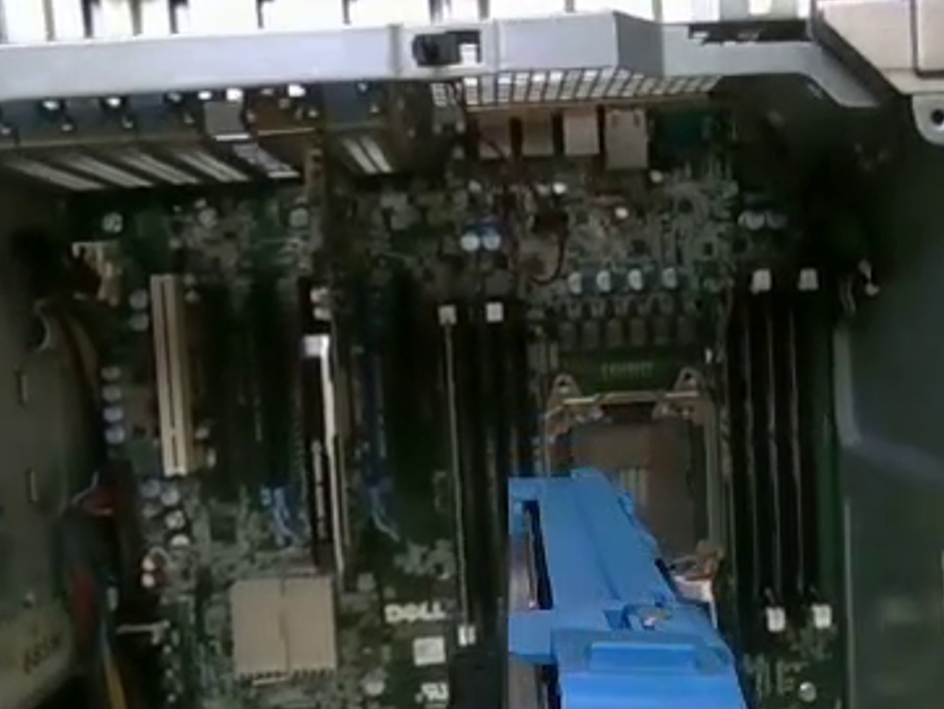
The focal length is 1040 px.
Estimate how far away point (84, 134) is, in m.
0.337
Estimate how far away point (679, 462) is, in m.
0.461
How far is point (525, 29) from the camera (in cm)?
30.1
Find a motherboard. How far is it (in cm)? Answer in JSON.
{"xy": [342, 342], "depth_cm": 39.5}
